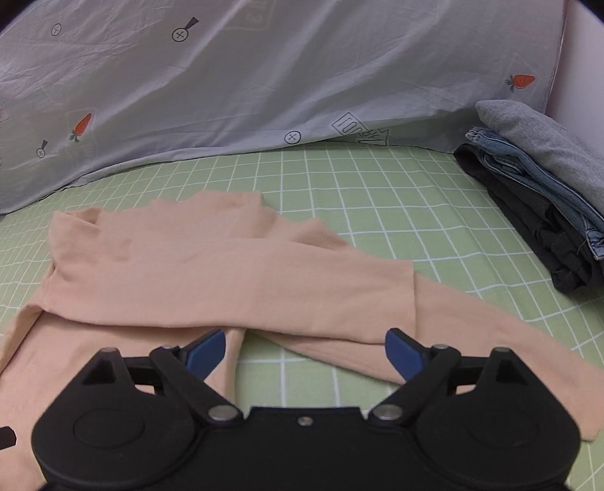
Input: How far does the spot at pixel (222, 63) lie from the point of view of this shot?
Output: 37.1 cm
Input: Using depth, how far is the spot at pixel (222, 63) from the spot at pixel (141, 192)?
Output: 25.7 cm
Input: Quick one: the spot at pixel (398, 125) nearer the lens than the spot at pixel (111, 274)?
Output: no
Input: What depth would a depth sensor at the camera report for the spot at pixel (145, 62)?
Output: 33.8 cm
